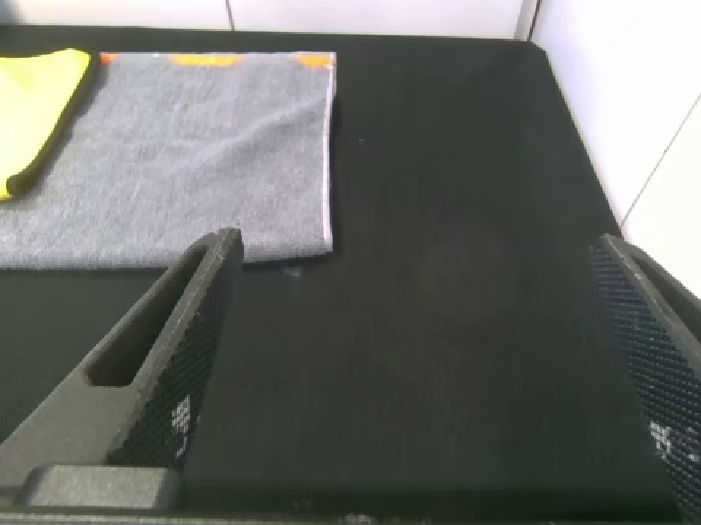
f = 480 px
pixel 422,423 further from lens than pixel 86,111
A: Yes
B: No
B
Does pixel 536,417 or pixel 475,219 sit farther from the camera?
A: pixel 475,219
B: pixel 536,417
A
Straight-line distance, pixel 666,295 to pixel 57,193?
A: 50 centimeters
B: 29 centimeters
A
Is the distance from the camera to pixel 666,295 greater than the distance to pixel 444,320?
A: Yes
B: No
B
At what distance from the camera does pixel 57,193 appear?
A: 23 centimeters
B: 45 centimeters
C: 11 centimeters
D: 90 centimeters
B
For the log: distance between pixel 475,219 and pixel 86,111?
A: 20 centimeters
B: 44 centimeters
B
